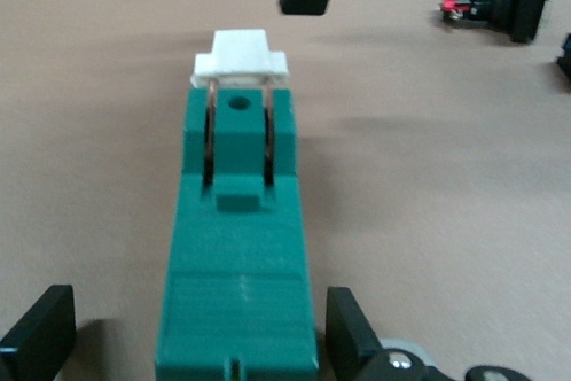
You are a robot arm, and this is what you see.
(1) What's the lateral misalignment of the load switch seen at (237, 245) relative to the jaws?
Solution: 0.013 m to the right, approximately.
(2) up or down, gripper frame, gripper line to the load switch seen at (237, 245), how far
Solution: Just 0.033 m up.
